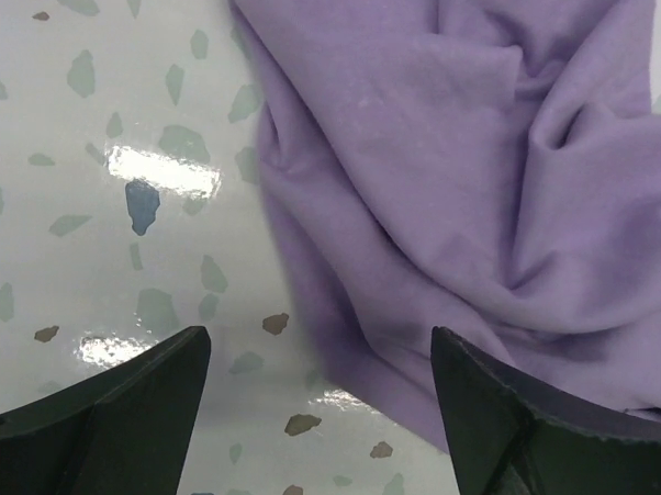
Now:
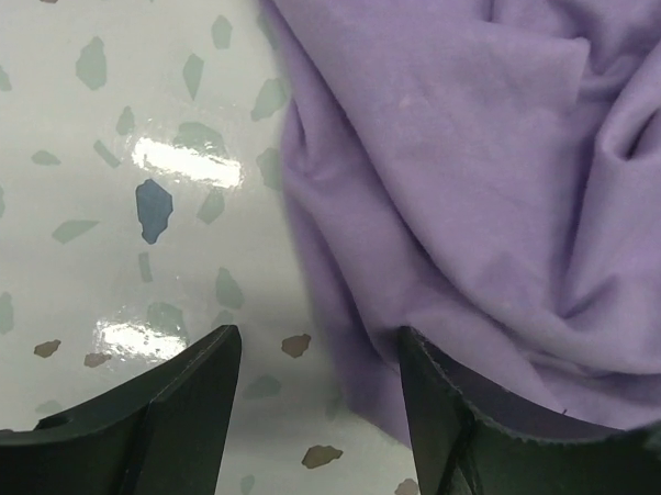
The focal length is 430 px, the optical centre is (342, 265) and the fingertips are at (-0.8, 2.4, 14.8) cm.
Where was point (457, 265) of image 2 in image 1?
[416, 244]
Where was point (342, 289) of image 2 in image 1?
[316, 271]
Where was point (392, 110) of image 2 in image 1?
[351, 110]
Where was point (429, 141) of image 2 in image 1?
[386, 136]
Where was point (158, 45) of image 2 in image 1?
[142, 57]
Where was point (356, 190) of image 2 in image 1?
[324, 181]
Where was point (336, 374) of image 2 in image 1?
[313, 348]
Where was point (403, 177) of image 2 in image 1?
[364, 168]
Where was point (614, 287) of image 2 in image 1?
[553, 261]
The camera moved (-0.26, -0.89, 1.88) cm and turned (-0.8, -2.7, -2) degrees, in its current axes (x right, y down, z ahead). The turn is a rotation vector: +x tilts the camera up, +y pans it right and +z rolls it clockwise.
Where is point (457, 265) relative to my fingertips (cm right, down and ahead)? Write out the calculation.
Same point in image 1: (416, 244)
Lens distortion: small
Without the rotation = (416, 244) rotated by (0.8, 2.7, 2) degrees = (438, 241)
Disparity in y = 241 − 265 = -24 px
Pixels from centre = 241 − 265 = -24 px
Depth = (focal length × move down − pixels from centre × move ahead) ÷ disparity = (430 × (-0.89) − (-24) × 1.88) ÷ (-24) = (-382.7 − (-45.12)) ÷ (-24) = -337.58 ÷ (-24) = 14.1 cm
Right of the camera = (x − centre x) × depth ÷ focal length = (457 − 342) × 14.1 ÷ 430 = 3.8 cm
Down from the camera = (y − centre y) × depth ÷ focal length = (265 − 265) × 14.1 ÷ 430 = 0.0 cm
Offset = (right, down, depth) − fingertips = (3.8, 0.0, 14.1) − (-0.8, 2.4, 14.8) = (4.6, -2.4, -0.7) cm
Between the fingers? no
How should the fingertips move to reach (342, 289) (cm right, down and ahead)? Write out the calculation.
Same point in image 1: (316, 271)
Lens distortion: small
Without the rotation = (316, 271) rotated by (0.8, 2.7, 2) degrees = (336, 264)
Disparity in y = 264 − 289 = -25 px
Pixels from centre = 264 − 265 = -1 px
Depth = (focal length × move down − pixels from centre × move ahead) ÷ disparity = (430 × (-0.89) − (-1) × 1.88) ÷ (-25) = (-382.7 − (-1.88)) ÷ (-25) = -380.82 ÷ (-25) = 15.2 cm
Right of the camera = (x − centre x) × depth ÷ focal length = (342 − 342) × 15.2 ÷ 430 = 0.0 cm
Down from the camera = (y − centre y) × depth ÷ focal length = (289 − 265) × 15.2 ÷ 430 = 0.8 cm
Offset = (right, down, depth) − fingertips = (0.0, 0.8, 15.2) − (-0.8, 2.4, 14.8) = (0.8, -1.6, 0.4) cm
Between the fingers? maybe
